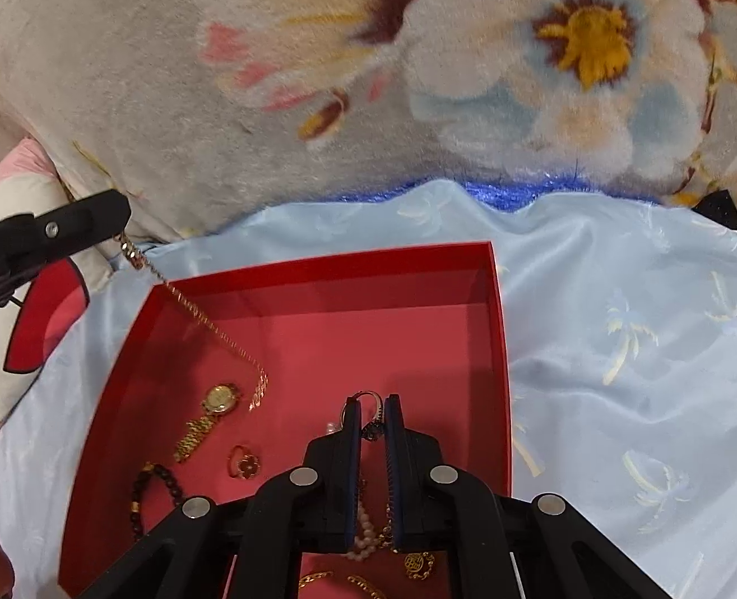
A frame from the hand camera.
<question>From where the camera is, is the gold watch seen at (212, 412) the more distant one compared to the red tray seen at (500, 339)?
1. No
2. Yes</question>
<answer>2</answer>
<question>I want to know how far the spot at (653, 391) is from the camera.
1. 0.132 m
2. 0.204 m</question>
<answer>1</answer>
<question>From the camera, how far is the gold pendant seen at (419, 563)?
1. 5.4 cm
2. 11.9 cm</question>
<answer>2</answer>
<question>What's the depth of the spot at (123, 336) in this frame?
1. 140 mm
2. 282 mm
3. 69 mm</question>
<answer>2</answer>
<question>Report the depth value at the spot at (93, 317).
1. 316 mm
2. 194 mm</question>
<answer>1</answer>
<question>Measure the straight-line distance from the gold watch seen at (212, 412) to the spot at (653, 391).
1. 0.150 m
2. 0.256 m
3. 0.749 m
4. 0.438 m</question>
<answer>2</answer>
